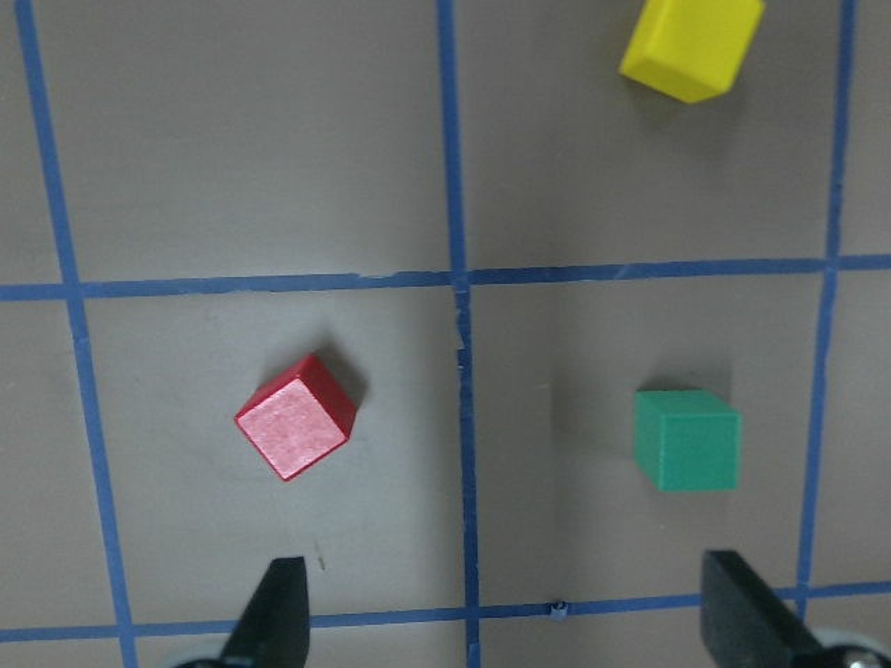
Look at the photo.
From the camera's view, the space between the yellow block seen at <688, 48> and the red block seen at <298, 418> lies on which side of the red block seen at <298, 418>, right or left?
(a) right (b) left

a

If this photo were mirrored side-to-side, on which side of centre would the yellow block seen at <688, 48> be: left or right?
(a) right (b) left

b

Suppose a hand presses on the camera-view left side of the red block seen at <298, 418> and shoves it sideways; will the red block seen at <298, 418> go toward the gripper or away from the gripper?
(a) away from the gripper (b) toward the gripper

b

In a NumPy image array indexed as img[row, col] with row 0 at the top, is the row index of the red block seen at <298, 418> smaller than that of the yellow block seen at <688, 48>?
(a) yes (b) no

b

